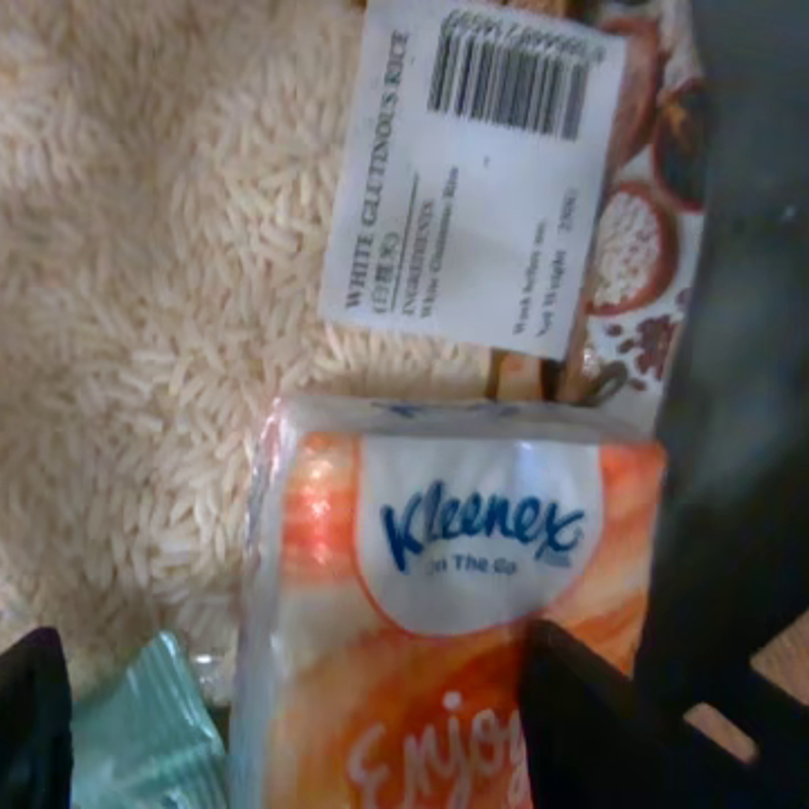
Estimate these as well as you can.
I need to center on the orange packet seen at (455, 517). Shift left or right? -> right
